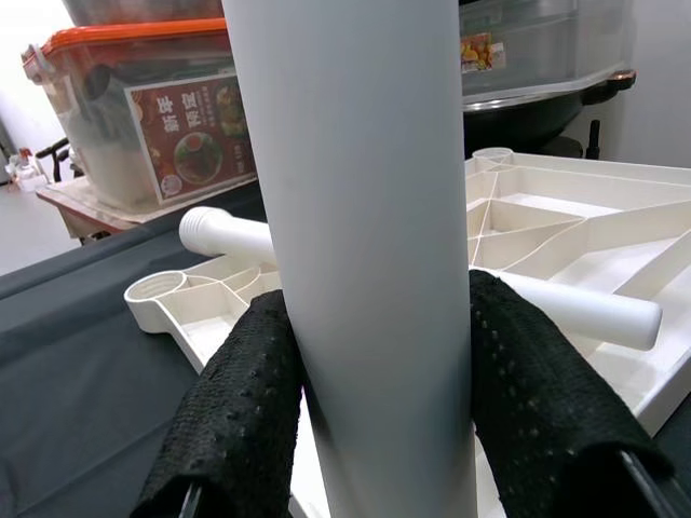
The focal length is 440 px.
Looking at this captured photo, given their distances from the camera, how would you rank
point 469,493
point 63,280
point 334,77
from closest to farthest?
point 334,77
point 469,493
point 63,280

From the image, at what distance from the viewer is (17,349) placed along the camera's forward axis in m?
0.394

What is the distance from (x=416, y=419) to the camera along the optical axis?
77mm

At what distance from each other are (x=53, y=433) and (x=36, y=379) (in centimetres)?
8.2

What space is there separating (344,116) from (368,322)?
3.2 centimetres

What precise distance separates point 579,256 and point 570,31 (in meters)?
0.471

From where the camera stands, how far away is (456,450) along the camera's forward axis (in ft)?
0.278

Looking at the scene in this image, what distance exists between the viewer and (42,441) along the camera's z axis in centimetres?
28.5

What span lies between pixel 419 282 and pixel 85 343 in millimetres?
401

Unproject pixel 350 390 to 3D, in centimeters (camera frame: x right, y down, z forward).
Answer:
(0.0, 2.3, 7.6)

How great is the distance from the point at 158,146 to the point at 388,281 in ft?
2.593

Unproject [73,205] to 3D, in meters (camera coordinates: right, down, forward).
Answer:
(-0.597, -0.113, 0.950)

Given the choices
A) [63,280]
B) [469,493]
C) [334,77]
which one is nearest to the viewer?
[334,77]

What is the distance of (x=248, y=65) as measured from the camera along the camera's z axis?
6.8cm

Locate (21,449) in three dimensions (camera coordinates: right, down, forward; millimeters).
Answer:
(-212, 124, 283)

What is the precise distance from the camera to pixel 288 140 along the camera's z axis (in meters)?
0.067

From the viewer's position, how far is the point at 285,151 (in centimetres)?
6.8

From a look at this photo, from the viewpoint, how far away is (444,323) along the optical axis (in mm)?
74

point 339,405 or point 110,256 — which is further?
point 110,256

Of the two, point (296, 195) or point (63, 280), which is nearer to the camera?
point (296, 195)

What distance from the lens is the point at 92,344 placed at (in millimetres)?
380

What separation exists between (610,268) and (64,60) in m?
0.783
